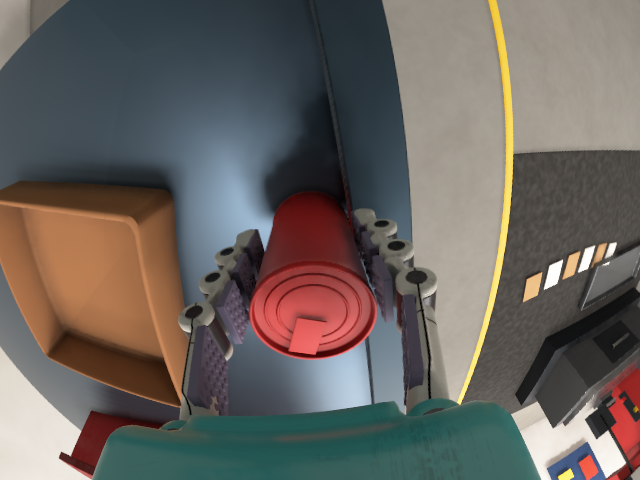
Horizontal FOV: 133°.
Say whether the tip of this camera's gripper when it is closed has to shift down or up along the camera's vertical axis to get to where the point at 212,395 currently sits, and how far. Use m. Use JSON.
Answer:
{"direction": "down", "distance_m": 0.042}

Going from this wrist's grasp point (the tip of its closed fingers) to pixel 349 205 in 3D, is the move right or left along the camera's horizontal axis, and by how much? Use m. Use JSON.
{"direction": "right", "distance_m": 0.026}

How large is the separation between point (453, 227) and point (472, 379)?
4.907 feet

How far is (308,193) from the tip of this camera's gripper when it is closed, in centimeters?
5.7

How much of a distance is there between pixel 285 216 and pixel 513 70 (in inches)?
54.30

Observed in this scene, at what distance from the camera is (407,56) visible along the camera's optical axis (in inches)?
34.50

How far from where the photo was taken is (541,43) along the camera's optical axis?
2.583ft

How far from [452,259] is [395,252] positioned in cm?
135.8

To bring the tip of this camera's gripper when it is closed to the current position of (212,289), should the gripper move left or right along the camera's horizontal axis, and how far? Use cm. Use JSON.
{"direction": "left", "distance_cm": 3.9}

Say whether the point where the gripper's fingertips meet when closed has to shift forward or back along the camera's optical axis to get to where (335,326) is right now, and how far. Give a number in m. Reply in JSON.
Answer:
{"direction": "back", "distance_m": 0.024}

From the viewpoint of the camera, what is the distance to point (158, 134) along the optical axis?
0.553 ft

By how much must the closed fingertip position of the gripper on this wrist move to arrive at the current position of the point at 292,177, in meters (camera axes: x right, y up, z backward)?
(-0.012, 0.050, -0.040)

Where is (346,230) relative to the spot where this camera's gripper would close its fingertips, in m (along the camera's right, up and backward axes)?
(0.022, 0.011, -0.006)

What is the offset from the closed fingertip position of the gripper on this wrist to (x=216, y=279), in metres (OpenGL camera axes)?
(-0.038, -0.011, 0.036)

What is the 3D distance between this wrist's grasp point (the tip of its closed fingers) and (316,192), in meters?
0.058

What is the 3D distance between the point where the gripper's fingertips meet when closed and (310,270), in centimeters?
3.9

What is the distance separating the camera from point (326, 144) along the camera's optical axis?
0.591 ft

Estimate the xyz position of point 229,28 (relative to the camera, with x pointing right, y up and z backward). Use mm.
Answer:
(-61, 141, -139)

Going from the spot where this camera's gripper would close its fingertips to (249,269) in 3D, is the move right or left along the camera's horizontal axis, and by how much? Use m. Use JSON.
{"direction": "left", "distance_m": 0.028}

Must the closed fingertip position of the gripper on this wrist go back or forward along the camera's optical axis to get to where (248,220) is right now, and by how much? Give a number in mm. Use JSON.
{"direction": "forward", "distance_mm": 53}
